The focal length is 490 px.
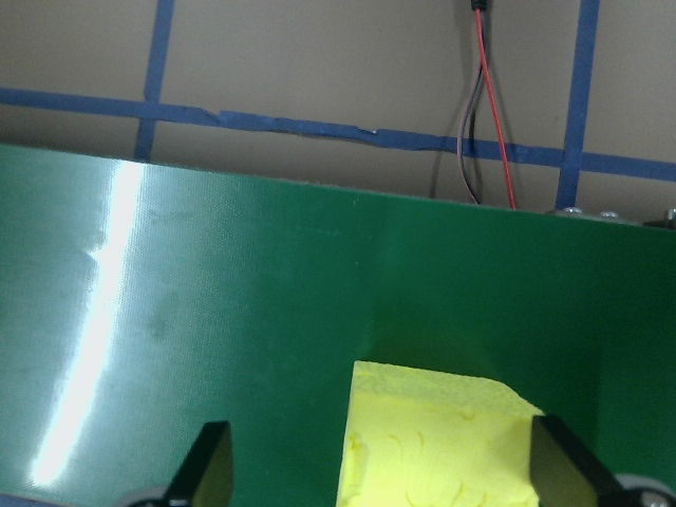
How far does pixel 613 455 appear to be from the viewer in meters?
0.19

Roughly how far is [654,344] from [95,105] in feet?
1.01

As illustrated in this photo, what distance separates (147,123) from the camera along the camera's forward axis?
281 millimetres

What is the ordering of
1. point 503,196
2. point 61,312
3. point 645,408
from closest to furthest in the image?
point 645,408 → point 61,312 → point 503,196

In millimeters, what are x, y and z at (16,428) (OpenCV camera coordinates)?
(-144, 78, 215)

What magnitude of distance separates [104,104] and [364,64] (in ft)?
0.50

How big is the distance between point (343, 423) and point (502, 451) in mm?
76

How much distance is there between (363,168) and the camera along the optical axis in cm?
27.0

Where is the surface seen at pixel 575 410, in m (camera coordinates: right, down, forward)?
(0.093, 0.063, 0.195)

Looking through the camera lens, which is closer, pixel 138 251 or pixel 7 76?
pixel 138 251

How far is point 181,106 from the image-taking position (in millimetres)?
279

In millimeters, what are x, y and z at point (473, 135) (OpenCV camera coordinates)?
(71, -64, 265)

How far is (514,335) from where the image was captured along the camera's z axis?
0.20 meters

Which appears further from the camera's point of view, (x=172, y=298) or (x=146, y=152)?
(x=146, y=152)

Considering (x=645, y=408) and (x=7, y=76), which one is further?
(x=7, y=76)

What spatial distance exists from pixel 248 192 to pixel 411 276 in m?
0.08

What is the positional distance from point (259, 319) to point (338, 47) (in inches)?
6.28

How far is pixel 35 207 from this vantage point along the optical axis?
21.7cm

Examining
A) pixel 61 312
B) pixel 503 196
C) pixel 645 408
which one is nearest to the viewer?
pixel 645 408

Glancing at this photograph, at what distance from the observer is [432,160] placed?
0.877 ft

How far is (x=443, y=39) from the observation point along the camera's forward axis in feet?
0.87

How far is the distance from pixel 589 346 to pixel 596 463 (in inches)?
3.44

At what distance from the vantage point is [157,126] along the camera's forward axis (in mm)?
281
